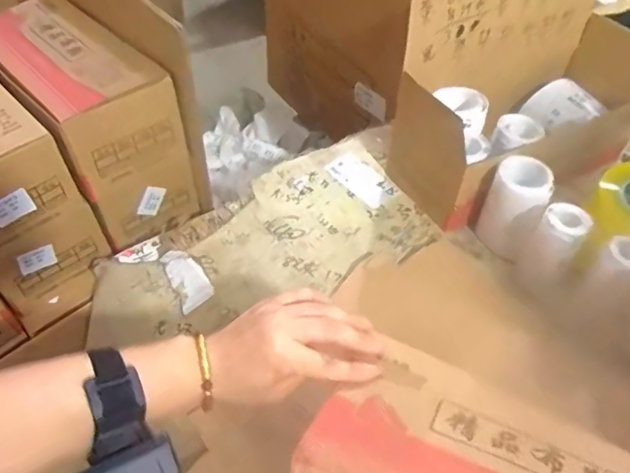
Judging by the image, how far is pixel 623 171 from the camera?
59.3cm

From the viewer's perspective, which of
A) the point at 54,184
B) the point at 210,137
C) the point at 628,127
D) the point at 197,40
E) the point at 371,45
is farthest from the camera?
the point at 197,40

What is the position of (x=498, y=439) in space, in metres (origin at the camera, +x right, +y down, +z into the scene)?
(0.120, 0.134, 0.350)

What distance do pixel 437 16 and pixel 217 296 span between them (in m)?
0.397

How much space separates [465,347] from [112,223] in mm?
431

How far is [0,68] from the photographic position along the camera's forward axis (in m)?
0.592

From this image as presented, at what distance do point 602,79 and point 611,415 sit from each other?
45.6 centimetres

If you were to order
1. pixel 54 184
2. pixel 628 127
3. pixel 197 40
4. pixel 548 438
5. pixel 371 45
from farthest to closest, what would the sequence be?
pixel 197 40, pixel 371 45, pixel 628 127, pixel 54 184, pixel 548 438

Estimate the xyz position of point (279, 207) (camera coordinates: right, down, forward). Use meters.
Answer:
(-0.047, -0.037, 0.672)

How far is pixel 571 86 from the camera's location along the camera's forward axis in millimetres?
728

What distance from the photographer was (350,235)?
2.131 ft

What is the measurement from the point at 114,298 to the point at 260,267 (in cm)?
16.9

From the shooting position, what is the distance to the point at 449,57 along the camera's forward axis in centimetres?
64.0

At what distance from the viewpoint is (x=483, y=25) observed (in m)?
0.635

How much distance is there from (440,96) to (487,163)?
123 millimetres

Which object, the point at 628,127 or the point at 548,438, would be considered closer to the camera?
the point at 548,438

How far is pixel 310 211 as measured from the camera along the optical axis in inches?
26.53

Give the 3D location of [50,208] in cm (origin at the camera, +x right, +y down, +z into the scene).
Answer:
(-28.1, -3.0, 53.9)

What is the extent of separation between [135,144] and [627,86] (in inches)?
24.38

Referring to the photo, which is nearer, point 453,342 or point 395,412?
point 395,412

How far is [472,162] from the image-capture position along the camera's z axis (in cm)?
58.9

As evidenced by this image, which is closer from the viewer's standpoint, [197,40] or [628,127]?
[628,127]

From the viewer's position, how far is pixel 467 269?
0.603 m
